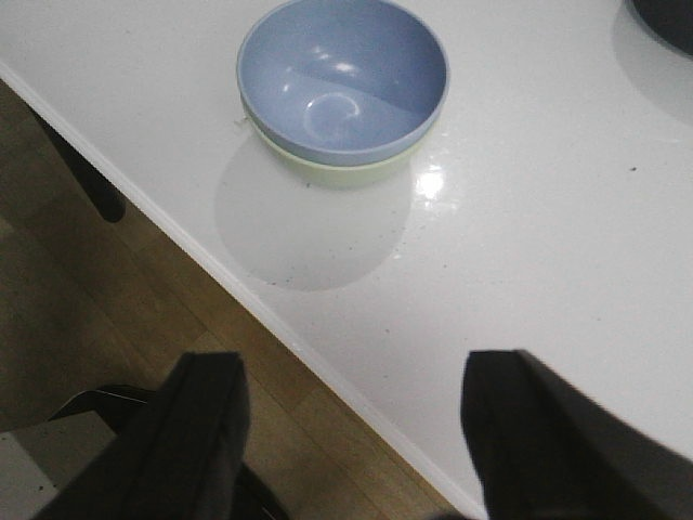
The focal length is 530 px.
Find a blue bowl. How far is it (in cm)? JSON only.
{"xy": [342, 78], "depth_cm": 40.4}
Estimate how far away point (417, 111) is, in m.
0.370
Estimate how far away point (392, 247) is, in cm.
36.7
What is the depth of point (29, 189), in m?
1.241
